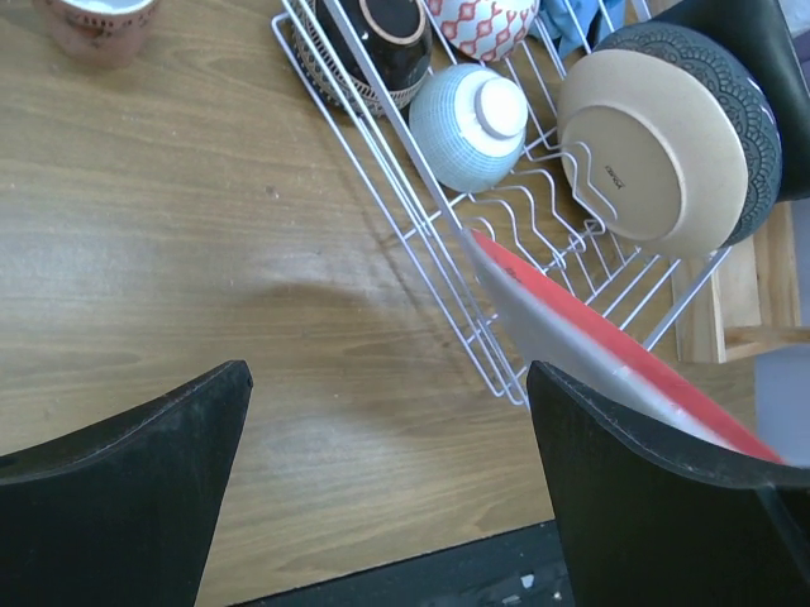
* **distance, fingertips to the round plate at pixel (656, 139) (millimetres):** 337
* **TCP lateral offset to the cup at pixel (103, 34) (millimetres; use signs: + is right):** -160
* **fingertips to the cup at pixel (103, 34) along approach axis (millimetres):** 205
